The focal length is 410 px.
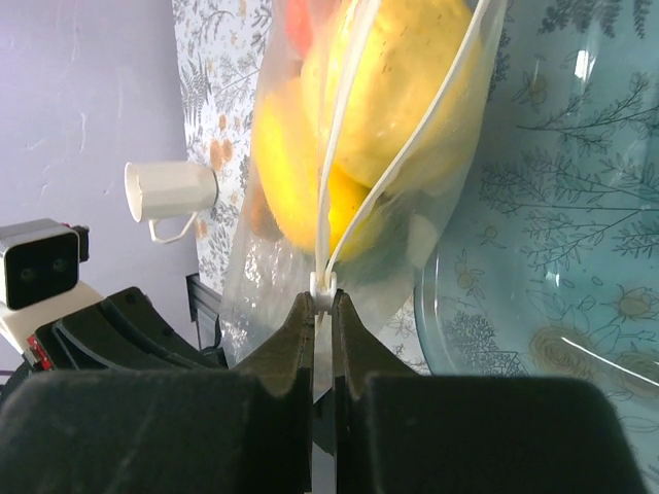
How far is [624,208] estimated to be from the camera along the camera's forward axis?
0.686ft

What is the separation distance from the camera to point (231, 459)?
3.2cm

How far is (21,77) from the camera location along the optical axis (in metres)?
0.559

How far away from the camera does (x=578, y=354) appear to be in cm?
24.1

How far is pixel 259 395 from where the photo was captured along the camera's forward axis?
4.0cm

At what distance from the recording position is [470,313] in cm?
29.6

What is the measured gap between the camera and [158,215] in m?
0.556

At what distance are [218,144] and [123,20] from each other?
0.264 metres

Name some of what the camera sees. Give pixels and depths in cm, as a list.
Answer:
- zipper (325,289): 14.0 cm

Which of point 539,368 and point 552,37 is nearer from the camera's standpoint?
point 552,37

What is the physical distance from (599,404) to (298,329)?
3.11 inches

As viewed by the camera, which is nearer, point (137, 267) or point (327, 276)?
point (327, 276)

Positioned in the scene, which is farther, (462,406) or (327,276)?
(327,276)

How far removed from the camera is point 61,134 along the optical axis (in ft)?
1.968

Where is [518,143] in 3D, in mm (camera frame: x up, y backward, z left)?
(66, -246, -116)

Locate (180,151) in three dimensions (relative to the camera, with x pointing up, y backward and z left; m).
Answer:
(0.177, -0.715, 0.265)

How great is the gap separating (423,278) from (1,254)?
27.2cm

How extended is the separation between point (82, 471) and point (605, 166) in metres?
0.254
